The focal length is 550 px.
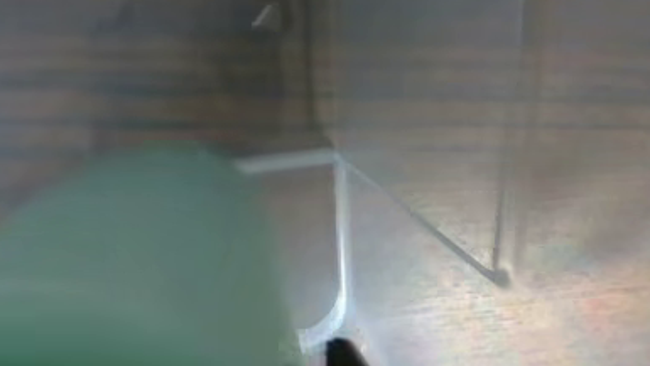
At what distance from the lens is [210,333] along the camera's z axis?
0.203 meters

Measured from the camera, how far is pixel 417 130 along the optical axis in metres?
0.192

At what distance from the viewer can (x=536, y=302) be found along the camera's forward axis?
23.3 cm

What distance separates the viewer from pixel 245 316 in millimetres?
203

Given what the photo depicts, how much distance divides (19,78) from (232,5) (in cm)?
6.7

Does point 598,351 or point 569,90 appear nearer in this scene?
point 569,90

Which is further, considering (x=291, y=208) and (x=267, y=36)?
(x=291, y=208)

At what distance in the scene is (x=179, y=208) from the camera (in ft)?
0.599

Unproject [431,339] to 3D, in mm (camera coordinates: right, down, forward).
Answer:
(44, 65, 228)

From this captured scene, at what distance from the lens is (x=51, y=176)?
170mm

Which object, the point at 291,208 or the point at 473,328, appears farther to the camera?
the point at 473,328

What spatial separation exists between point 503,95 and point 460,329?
0.098 meters

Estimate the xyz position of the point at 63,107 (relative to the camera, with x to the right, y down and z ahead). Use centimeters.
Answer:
(-8.0, -2.3, 16.4)

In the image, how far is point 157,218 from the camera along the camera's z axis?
182 millimetres

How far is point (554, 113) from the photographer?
0.201 metres

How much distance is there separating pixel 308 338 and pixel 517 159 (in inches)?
4.11

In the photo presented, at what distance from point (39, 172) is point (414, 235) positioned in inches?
5.16

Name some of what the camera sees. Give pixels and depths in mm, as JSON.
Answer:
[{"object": "green cup", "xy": [54, 326], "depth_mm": 189}]
